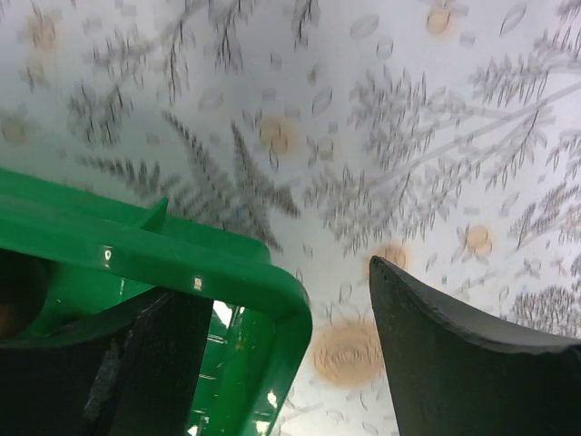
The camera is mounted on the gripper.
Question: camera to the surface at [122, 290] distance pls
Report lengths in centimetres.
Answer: Maybe 17.0 centimetres.

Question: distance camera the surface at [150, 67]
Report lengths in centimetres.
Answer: About 13.9 centimetres.

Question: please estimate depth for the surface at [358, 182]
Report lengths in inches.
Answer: About 6.2 inches from the camera.

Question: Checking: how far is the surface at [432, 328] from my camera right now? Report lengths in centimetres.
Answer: Somewhere near 8.2 centimetres.

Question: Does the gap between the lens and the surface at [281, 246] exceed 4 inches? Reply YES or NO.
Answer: YES

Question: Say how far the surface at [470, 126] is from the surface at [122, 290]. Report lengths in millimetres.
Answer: About 176 millimetres.

